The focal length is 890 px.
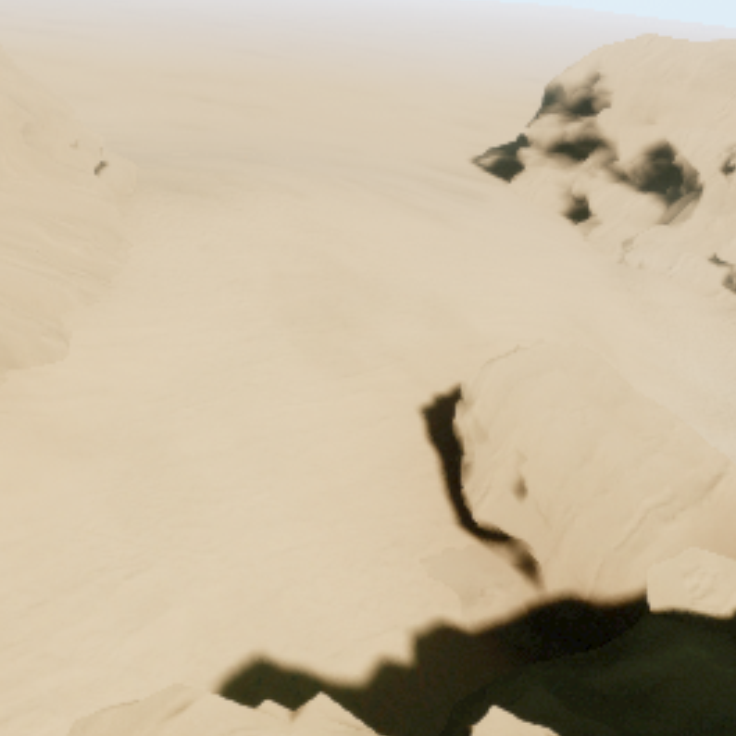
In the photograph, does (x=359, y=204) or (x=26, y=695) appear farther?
(x=359, y=204)

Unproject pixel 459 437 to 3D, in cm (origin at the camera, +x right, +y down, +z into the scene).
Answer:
(294, 204, 3225)

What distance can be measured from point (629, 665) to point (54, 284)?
22994 millimetres

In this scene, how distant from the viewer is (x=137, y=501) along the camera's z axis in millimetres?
26994

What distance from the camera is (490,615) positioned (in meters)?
28.2

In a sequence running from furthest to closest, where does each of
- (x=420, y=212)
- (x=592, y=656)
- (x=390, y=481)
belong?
(x=420, y=212) → (x=390, y=481) → (x=592, y=656)

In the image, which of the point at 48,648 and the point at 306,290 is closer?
the point at 48,648

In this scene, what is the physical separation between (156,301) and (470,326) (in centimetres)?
1472

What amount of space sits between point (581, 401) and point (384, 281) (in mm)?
13777

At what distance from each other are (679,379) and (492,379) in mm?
18909

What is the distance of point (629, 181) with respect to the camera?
250 ft

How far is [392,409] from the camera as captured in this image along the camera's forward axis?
3435cm

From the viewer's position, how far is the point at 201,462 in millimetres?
28819

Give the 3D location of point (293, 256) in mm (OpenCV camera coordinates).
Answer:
(-3615, -5374, 41525)

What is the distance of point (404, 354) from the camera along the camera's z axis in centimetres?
3760

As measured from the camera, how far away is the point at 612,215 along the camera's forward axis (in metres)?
71.3

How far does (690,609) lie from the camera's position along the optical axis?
60.3 ft

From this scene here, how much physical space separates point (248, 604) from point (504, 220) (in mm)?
45363

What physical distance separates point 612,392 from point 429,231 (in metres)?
21.9

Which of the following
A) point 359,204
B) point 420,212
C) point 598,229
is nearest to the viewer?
point 359,204

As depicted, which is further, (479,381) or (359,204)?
(359,204)

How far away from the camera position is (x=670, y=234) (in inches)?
2544

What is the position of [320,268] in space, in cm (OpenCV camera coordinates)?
(-231, -484, 4146)
